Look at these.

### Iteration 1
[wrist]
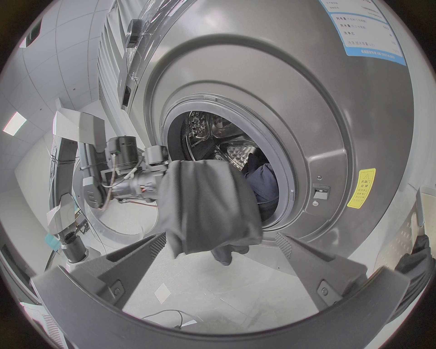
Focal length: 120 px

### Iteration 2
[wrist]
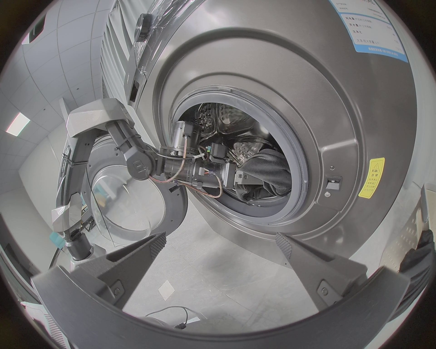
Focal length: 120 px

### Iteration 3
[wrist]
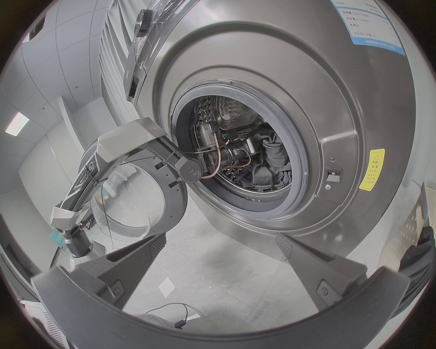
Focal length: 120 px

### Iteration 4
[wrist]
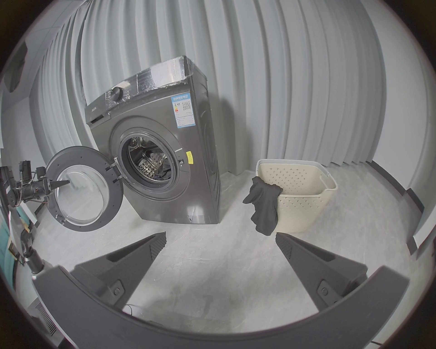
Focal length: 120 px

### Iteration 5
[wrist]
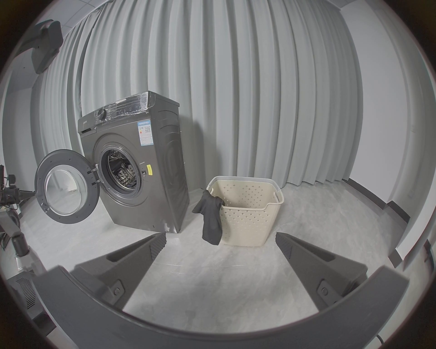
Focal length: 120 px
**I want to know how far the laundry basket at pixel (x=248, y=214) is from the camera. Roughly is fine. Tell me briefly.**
Close to 0.53 metres.

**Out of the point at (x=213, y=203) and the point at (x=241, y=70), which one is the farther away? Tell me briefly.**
The point at (x=241, y=70) is the more distant one.

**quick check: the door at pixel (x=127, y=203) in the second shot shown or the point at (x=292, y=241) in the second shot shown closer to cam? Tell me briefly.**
Going with the point at (x=292, y=241) in the second shot shown.

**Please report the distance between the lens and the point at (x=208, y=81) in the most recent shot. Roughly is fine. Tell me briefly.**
I'd say 0.82 metres.

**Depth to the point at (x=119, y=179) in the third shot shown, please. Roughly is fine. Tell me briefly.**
It's roughly 0.33 metres from the lens.

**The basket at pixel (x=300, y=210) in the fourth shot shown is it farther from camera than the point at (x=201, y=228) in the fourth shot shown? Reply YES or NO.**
NO

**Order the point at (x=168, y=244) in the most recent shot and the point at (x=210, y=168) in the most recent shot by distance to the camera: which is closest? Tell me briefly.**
The point at (x=168, y=244) in the most recent shot sits closer.

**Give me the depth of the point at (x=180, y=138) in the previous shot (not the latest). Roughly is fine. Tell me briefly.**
0.42 metres, roughly.

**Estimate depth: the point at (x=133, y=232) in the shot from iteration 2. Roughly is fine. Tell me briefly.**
Around 0.42 metres.

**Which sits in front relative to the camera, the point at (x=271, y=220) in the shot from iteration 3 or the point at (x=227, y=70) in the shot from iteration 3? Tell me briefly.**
The point at (x=227, y=70) in the shot from iteration 3 is nearer the lens.

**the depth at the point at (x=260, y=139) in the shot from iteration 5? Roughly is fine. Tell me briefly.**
Depth: 1.05 metres.

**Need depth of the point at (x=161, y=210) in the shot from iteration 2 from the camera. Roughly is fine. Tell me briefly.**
I'd estimate 0.40 metres.

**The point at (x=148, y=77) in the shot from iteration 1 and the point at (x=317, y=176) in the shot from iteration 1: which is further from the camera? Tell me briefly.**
I'd go with the point at (x=148, y=77) in the shot from iteration 1.

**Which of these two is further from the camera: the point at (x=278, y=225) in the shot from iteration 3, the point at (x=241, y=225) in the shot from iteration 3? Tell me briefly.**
The farther one is the point at (x=241, y=225) in the shot from iteration 3.

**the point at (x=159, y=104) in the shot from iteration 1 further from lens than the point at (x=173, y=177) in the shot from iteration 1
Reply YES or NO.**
YES

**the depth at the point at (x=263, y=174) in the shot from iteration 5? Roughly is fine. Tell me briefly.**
1.16 metres, roughly.

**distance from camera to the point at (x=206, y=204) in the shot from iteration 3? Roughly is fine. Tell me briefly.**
It's roughly 0.45 metres from the lens.

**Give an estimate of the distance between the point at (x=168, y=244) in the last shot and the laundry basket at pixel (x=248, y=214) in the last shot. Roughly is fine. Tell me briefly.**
0.55 metres or so.

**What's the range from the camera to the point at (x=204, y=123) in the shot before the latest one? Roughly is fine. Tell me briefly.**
About 0.48 metres from the camera.

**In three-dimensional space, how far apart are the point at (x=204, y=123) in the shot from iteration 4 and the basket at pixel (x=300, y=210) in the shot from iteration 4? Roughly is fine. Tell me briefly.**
~0.60 metres

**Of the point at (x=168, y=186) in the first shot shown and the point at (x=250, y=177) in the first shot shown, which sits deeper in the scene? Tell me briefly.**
My answer is the point at (x=250, y=177) in the first shot shown.

